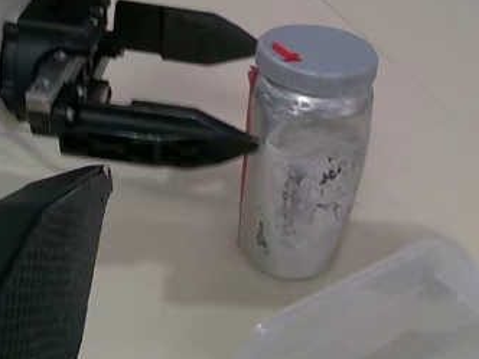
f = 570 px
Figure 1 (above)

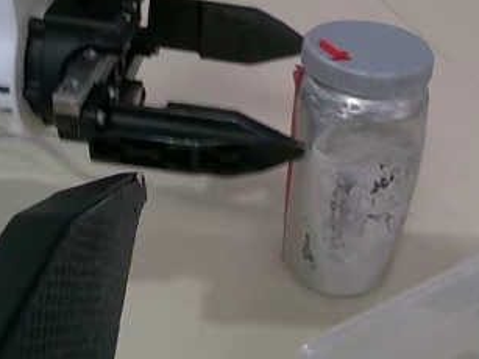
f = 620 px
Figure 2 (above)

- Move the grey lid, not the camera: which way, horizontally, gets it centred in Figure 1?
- left
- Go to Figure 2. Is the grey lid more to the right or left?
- right
